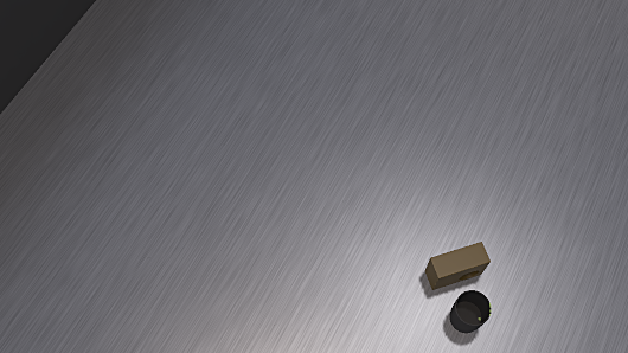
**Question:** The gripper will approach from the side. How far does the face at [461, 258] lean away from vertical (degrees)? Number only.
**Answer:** 90

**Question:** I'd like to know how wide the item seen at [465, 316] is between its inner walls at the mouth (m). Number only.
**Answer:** 0.035

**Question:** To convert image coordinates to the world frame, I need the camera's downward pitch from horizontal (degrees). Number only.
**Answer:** 65

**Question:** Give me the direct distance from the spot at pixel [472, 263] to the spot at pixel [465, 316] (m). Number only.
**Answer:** 0.063

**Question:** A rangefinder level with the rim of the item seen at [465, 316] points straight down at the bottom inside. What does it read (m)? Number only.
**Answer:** 0.039

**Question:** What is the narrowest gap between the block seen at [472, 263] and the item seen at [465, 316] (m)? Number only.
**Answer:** 0.021

